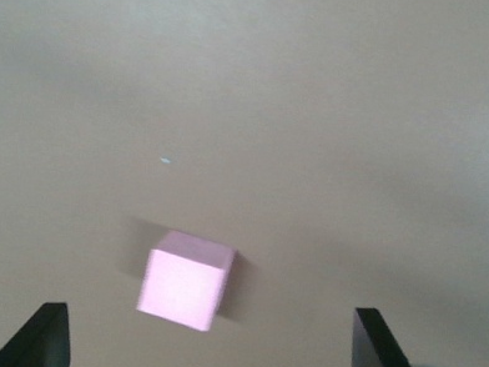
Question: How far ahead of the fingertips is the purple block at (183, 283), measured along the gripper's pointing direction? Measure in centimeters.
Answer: Around 24.7 cm.

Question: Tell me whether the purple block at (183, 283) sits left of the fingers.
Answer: Yes.

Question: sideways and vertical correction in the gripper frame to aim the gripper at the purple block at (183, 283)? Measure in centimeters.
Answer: Left: 4.0 cm, down: 7.6 cm.

